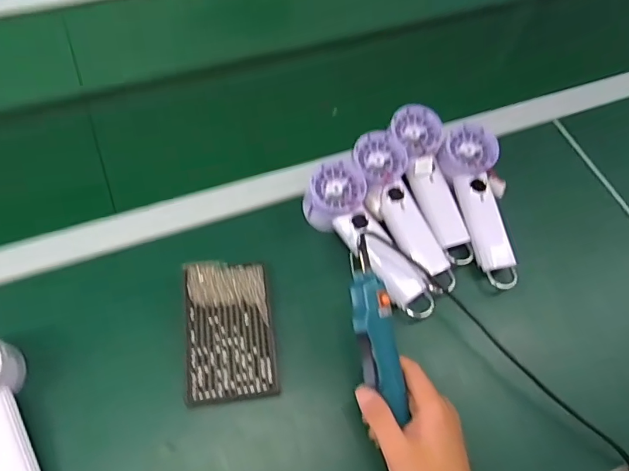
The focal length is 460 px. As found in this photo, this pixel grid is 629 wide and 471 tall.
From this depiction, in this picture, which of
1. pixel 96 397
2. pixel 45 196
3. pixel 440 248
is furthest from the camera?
pixel 45 196

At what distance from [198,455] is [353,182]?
0.318 m

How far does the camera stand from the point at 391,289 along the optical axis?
0.493 metres

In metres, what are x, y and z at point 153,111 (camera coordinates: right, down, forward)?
(-0.240, -0.184, 0.678)

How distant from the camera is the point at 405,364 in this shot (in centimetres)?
42.7

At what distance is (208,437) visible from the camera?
429 millimetres

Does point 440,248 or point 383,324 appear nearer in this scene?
point 383,324

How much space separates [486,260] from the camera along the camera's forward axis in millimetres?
517

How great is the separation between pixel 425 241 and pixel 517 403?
191mm

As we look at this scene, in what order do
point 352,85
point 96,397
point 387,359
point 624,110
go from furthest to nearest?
point 352,85 > point 624,110 > point 96,397 > point 387,359

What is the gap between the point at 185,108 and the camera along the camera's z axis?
68.9cm

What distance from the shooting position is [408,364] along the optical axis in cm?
42.7

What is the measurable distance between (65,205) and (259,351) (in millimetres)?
387

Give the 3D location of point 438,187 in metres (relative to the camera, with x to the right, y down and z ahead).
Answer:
(0.147, -0.057, 0.544)

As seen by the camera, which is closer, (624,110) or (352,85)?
(624,110)

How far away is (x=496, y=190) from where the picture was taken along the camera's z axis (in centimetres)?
54.3

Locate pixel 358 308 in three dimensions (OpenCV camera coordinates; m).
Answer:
(0.041, 0.067, 0.419)

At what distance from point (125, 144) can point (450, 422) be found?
0.571 metres

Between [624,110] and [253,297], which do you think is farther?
[624,110]

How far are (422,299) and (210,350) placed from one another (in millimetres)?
230

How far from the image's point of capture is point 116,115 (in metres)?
0.664

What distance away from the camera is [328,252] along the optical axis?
525mm

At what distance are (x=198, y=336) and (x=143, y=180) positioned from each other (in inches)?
13.06
